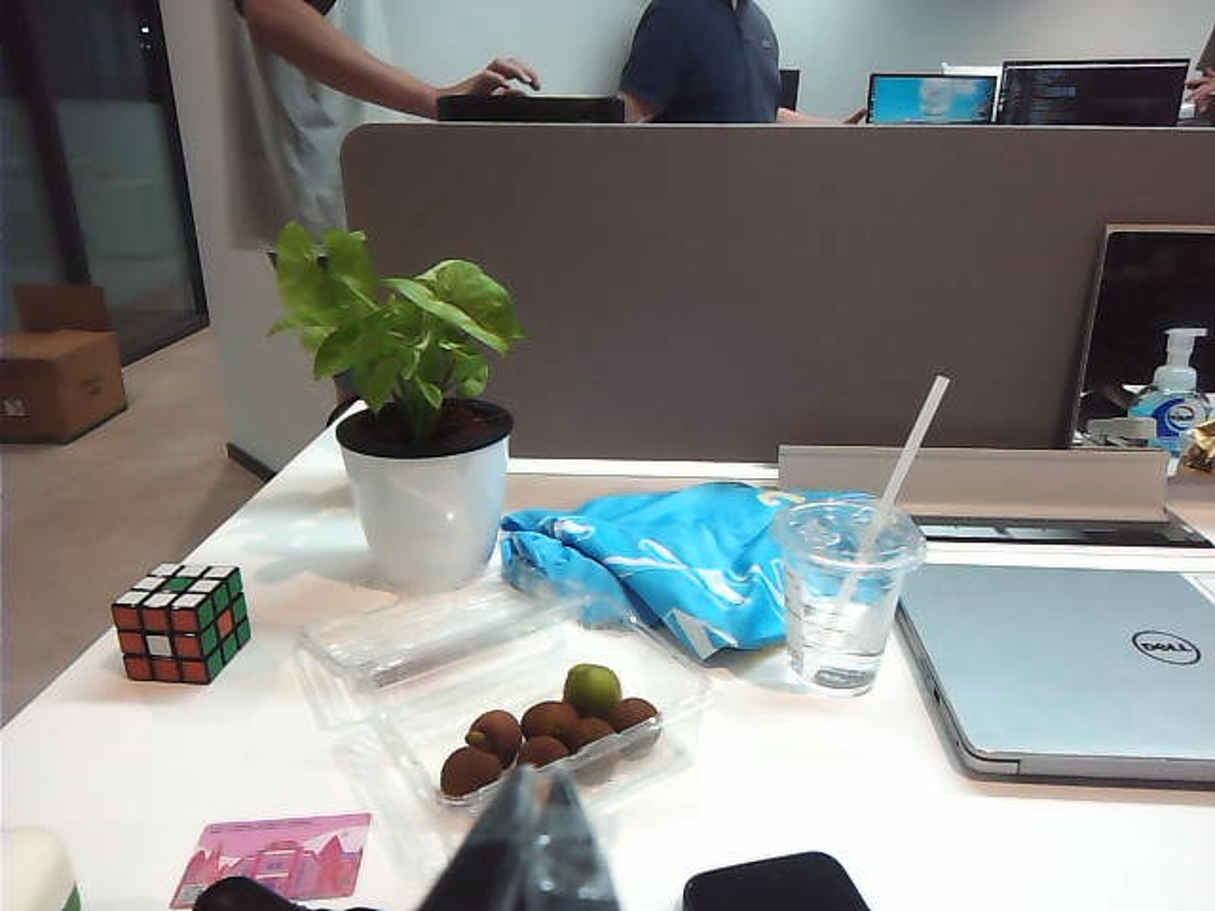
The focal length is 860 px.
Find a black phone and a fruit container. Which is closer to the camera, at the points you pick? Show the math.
Black phone: pixel (807, 881), depth ≈ 41.1 cm
Fruit container: pixel (407, 672), depth ≈ 58.0 cm
Compare the depths: 41.1 < 58.0
Closer to the camera: black phone
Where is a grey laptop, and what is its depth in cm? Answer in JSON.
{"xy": [1060, 672], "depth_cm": 55.2}
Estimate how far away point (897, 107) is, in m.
2.910
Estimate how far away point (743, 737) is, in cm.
52.3
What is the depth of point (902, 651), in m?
0.608
